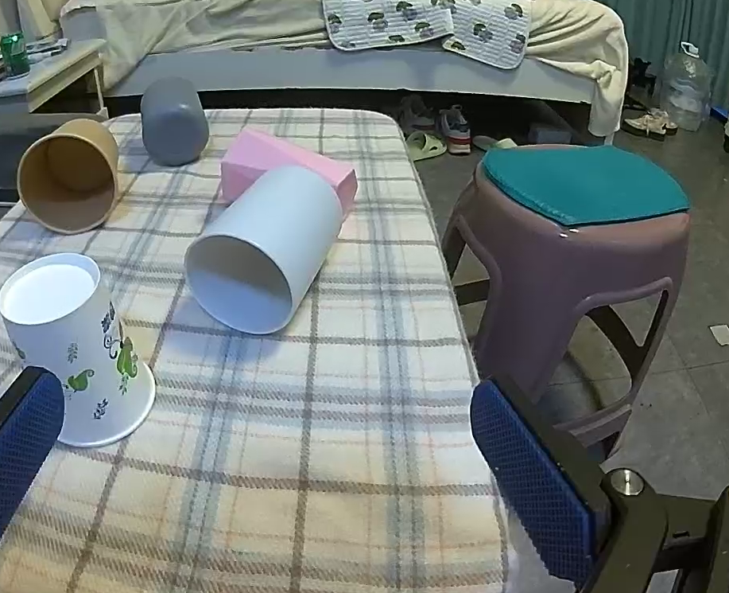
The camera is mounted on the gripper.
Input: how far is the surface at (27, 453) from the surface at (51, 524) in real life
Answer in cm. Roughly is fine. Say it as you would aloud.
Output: Fifteen centimetres
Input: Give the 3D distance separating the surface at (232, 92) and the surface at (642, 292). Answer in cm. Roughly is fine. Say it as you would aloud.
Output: One hundred thirty-three centimetres
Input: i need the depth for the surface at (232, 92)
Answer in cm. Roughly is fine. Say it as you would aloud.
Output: One hundred forty-two centimetres
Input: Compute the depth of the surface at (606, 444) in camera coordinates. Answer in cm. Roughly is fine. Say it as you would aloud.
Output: Seventy-nine centimetres
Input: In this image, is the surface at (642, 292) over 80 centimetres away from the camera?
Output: No
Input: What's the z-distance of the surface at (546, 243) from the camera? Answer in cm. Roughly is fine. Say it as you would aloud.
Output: Fifty-one centimetres
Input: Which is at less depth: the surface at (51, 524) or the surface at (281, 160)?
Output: The surface at (51, 524)
